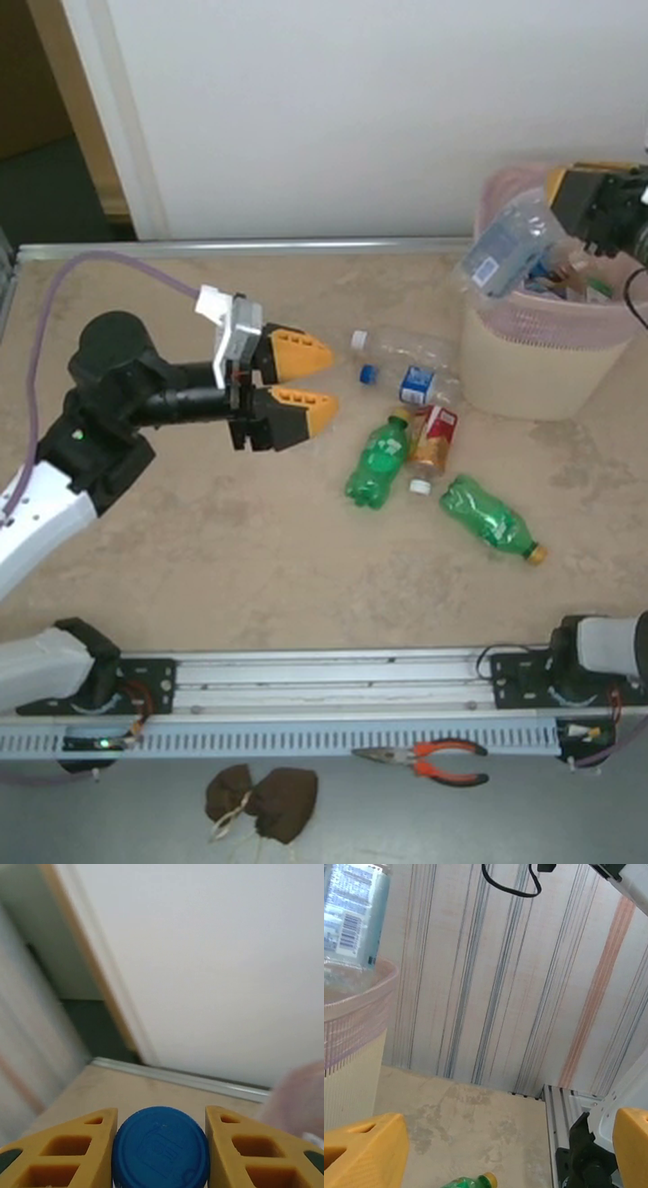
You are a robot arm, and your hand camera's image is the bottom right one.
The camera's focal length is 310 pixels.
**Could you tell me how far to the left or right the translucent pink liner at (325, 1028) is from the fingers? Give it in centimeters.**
left by 19.9 cm

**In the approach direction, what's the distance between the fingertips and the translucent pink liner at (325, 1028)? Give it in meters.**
around 0.223 m

